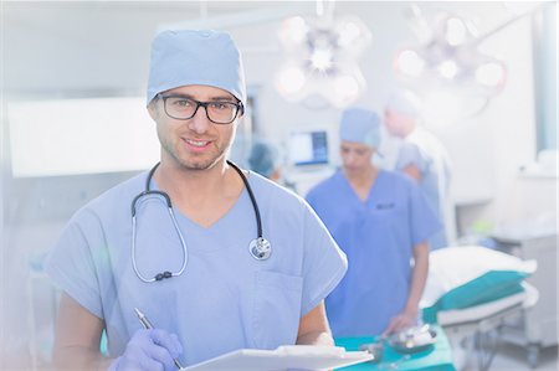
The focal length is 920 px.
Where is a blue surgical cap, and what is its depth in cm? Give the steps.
Position in the image: (195, 62)
Opposite edges: (152, 58), (242, 67)
Span in the image = √((242 - 152)² + (67 - 58)²) = 90 px
Actual span ≈ 16.5 cm
Distance from the camera = focal length × actual span / span in the image = 920 × 16.5 / 90 = 168.7 cm
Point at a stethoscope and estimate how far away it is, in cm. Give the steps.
Position in the image: (254, 247)
Opposite edges: (132, 226), (261, 228)
Span in the image = √((261 - 132)² + (228 - 226)²) = 129 px
Actual span ≈ 24.3 cm
Distance from the camera = focal length × actual span / span in the image = 920 × 24.3 / 129 = 173.3 cm
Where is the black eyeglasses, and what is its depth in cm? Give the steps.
Position in the image: (193, 106)
Opposite edges: (163, 104), (241, 113)
Span in the image = √((241 - 163)² + (113 - 104)²) = 79 px
Actual span ≈ 14.0 cm
Distance from the camera = focal length × actual span / span in the image = 920 × 14.0 / 79 = 163.0 cm
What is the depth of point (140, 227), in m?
1.712
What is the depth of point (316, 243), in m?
1.815
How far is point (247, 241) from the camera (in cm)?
175.1
